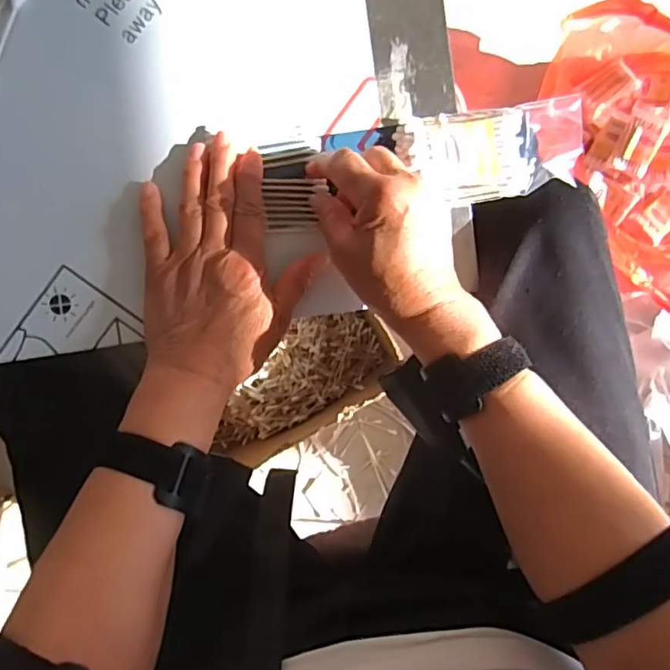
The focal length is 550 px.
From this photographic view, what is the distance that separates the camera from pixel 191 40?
364mm

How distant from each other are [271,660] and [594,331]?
27.5 cm

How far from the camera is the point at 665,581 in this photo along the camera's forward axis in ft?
0.89

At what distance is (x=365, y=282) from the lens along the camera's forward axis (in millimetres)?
326

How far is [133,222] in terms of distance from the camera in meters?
0.37

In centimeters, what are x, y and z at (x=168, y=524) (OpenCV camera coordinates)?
(-9.2, 10.4, 30.7)

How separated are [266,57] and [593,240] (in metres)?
0.26

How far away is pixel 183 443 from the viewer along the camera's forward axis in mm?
321

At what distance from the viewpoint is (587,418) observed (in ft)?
1.15

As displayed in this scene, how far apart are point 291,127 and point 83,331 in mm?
202

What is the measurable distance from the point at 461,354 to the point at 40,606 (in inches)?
9.58

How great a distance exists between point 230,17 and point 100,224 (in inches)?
6.62

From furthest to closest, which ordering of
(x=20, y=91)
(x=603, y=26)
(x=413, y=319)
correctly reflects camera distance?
(x=603, y=26)
(x=20, y=91)
(x=413, y=319)

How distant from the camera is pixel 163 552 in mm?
302

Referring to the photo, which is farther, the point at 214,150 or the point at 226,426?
the point at 226,426

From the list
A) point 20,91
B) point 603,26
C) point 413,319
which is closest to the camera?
point 413,319

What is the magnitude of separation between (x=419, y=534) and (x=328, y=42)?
34.4 cm

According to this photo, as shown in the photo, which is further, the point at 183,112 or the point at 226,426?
the point at 226,426

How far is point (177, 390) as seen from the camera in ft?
1.07

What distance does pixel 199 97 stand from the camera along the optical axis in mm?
367

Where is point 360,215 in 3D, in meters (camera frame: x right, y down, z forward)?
(0.015, -0.070, 0.318)

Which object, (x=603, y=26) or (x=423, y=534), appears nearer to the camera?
(x=423, y=534)

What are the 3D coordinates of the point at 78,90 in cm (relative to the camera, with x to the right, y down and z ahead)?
(-17.2, -16.4, 35.9)
